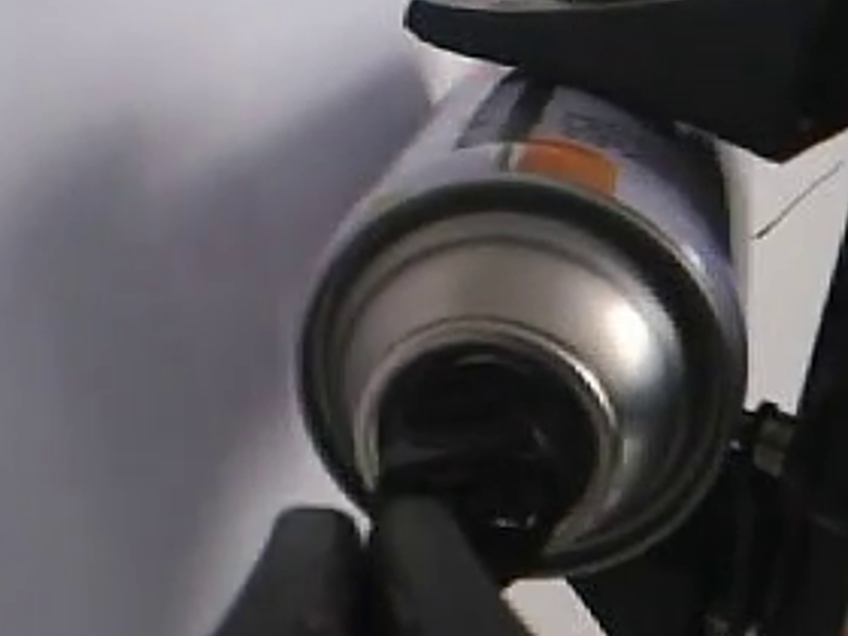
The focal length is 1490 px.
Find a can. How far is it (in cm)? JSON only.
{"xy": [525, 313], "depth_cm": 18.9}
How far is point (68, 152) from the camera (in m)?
0.264
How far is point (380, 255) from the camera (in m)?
0.204
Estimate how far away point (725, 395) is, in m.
0.202
